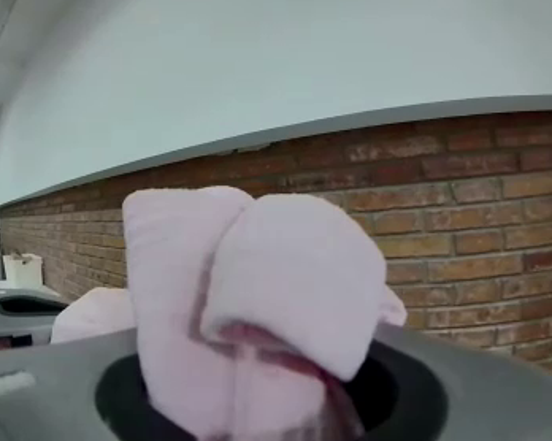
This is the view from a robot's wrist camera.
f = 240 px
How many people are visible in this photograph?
There are no people visible in the photograph.
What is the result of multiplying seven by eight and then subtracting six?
The result is fifty.
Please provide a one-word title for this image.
Fabric
I'd like to know the distance between point (x=213, y=145) and the spot at pixel (x=265, y=302). Use centimetres.
About 58.7 cm, straight-line.
Less than 20 cm between the lens and point (x=267, y=27)?
Nope
Estimate the camera's range to the spot at pixel (x=265, y=302). Use centimetres.
The spot at pixel (x=265, y=302) sits about 6.6 cm away.
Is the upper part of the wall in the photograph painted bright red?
No, the upper part of the wall is a pale, whitish colour.
